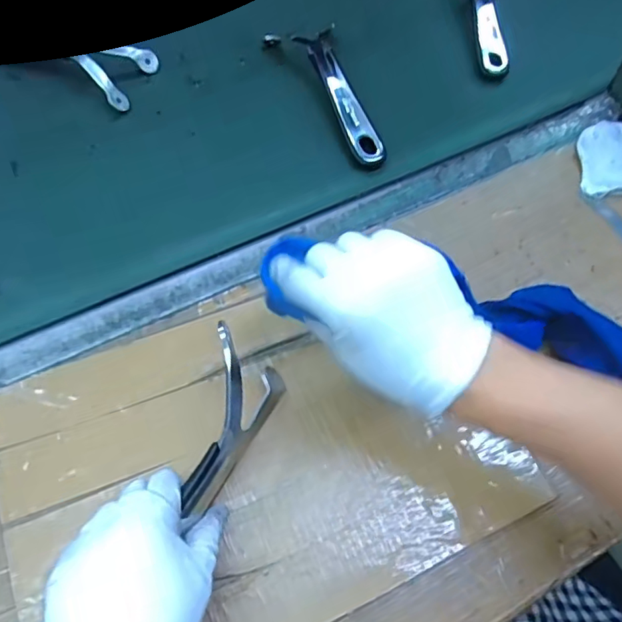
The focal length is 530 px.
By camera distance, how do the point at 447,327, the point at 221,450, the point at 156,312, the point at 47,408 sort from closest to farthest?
the point at 447,327 < the point at 221,450 < the point at 47,408 < the point at 156,312

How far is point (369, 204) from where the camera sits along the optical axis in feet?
1.69

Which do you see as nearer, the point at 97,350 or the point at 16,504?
the point at 16,504

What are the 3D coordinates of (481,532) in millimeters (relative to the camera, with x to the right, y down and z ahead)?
(120, 156, 373)

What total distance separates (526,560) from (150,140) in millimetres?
507

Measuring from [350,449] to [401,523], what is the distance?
6.2 centimetres

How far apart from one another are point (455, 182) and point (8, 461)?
46.1 cm

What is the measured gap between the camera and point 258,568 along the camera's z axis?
357mm

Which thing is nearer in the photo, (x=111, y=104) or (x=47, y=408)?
(x=47, y=408)

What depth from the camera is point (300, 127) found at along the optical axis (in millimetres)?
546

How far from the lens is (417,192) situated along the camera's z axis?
0.53 m

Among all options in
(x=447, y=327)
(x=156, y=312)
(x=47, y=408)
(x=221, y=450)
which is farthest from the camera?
(x=156, y=312)

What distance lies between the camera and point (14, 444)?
0.38 meters

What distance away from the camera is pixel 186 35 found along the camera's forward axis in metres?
0.66

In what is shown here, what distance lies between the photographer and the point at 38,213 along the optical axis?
50.1cm

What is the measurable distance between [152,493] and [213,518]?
48 millimetres

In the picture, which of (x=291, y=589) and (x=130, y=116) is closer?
(x=291, y=589)

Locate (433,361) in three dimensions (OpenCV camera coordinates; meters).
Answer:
(0.069, 0.028, 0.298)

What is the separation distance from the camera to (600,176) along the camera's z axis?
53.5 cm

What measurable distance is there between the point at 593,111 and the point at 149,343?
53.5 cm

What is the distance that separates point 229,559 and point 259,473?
5.9 cm

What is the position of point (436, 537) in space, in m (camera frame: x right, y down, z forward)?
(0.088, 0.158, 0.369)

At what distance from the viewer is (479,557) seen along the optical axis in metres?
0.37
